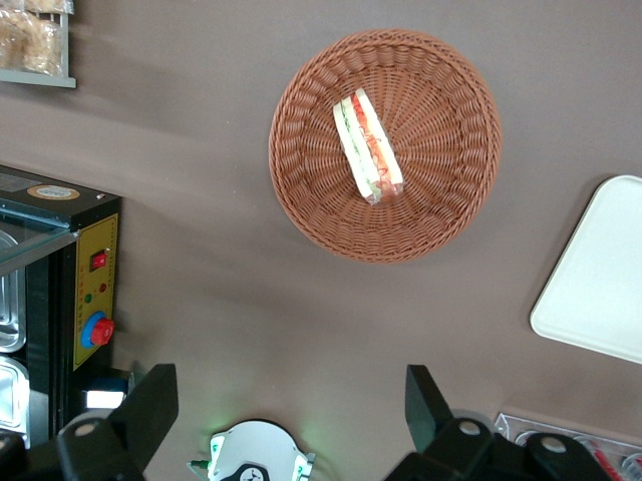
Which border of the image, left or right, is farther from the basket at pixel (440, 210)? Left.
To keep clear of the sandwich, which way should the gripper head, left or right, from the camera's view? Left.
Suppose another picture is butted against this photo's left edge. Is the basket at pixel (440, 210) nearer that shared border than the opposite edge? No.
